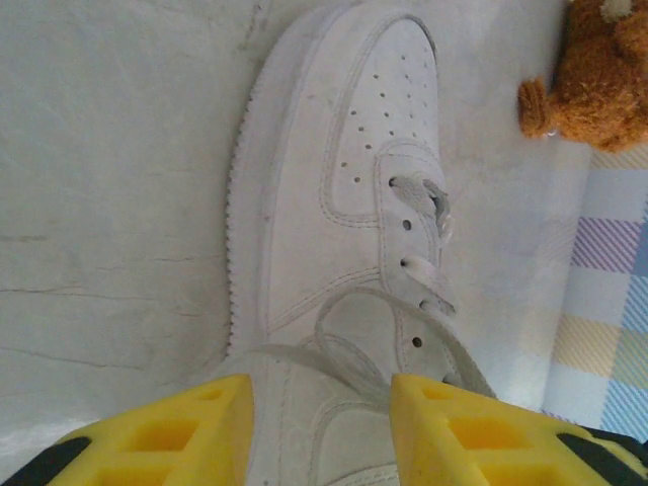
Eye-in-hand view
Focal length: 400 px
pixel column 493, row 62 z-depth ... 32.6 cm
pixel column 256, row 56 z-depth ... 16.5 cm
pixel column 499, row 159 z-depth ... 36.6 cm
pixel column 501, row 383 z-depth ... 47.4 cm
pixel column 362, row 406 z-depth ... 12.1 cm
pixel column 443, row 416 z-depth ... 7.0 cm
